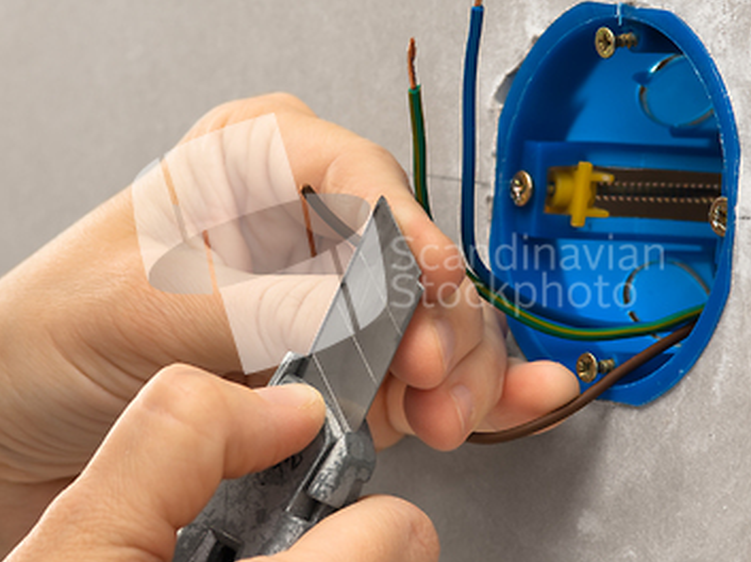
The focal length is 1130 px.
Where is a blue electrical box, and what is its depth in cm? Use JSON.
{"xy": [618, 186], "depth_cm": 19.8}
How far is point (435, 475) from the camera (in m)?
0.221
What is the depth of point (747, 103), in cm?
16.0
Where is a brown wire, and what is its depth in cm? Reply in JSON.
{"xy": [583, 397], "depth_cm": 17.9}
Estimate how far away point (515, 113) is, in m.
0.200
